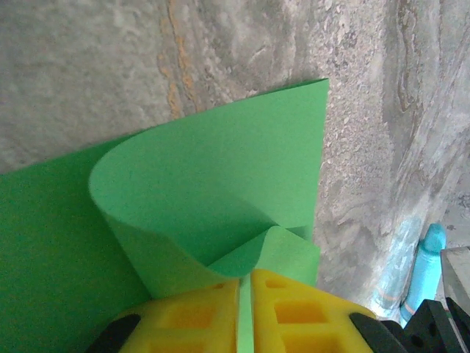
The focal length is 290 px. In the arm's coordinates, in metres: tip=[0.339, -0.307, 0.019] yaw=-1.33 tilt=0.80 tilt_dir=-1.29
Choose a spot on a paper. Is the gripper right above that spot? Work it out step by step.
Paper: pixel (213, 176)
Where the gripper would land: (235, 280)
Error right in the image ≈ -0.009 m
Error up in the image ≈ 0.040 m
Image right, in the arm's axes = (cos(yaw), sin(yaw)) = (cos(-1.33), sin(-1.33)) = (0.238, -0.971)
Image up, in the arm's axes = (-sin(yaw), cos(yaw)) = (0.971, 0.238)
Move = error right * image right + error up * image up = -0.009 * (0.238, -0.971) + 0.040 * (0.971, 0.238) = (0.037, 0.018) m
Target = tip + move = (0.339, -0.307) + (0.037, 0.018) = (0.376, -0.289) m
Length of the move = sqrt(0.037^2 + 0.018^2) = 0.041 m
Lined up (within 0.02 m)? 0.041 >= 0.02, so no
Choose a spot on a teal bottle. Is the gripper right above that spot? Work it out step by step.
Teal bottle: pixel (424, 265)
Where the gripper would land: (235, 280)
Error right in the image ≈ 0.343 m
Error up in the image ≈ -0.197 m, ignoring height (the point only appears above the landing spot because of the viewpoint)
Image right, in the arm's axes = (cos(yaw), sin(yaw)) = (cos(-1.33), sin(-1.33)) = (0.238, -0.971)
Image up, in the arm's axes = (-sin(yaw), cos(yaw)) = (0.971, 0.238)
Move = error right * image right + error up * image up = 0.343 * (0.238, -0.971) + (-0.197) * (0.971, 0.238) = (-0.110, -0.380) m
Target = tip + move = (0.339, -0.307) + (-0.110, -0.380) = (0.229, -0.687) m
Length of the move = sqrt((-0.110)^2 + (-0.380)^2) = 0.396 m
Lined up (within 0.02 m)? 0.396 >= 0.02, so no
